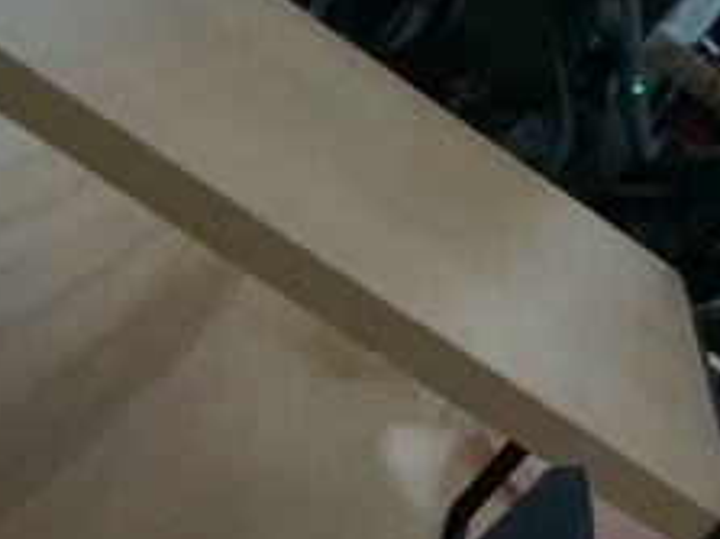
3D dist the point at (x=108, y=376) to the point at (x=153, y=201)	169 mm
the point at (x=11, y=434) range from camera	340 mm
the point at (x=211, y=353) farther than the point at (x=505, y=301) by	168 mm
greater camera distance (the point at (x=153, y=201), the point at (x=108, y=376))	the point at (x=108, y=376)
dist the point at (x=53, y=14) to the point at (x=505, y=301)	126 mm
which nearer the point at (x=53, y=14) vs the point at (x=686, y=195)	the point at (x=53, y=14)
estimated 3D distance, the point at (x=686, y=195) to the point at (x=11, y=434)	354 mm
